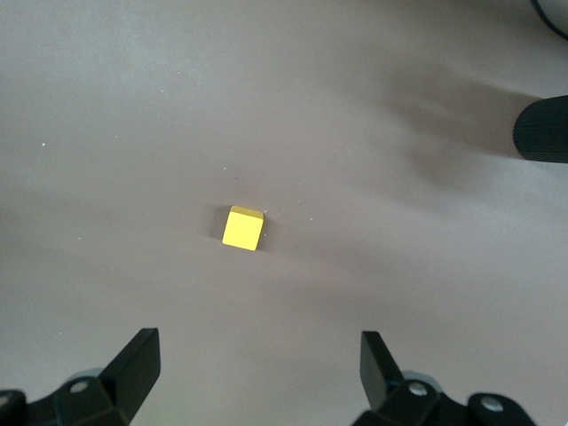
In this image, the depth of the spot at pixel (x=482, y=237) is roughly 57 cm.
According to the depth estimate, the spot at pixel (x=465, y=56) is 51 cm from the camera.
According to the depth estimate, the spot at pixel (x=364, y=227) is 55 cm from the camera.
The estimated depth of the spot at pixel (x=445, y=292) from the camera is 58 cm.
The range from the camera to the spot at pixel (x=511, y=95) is 52 cm.
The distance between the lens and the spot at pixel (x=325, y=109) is 51 cm.
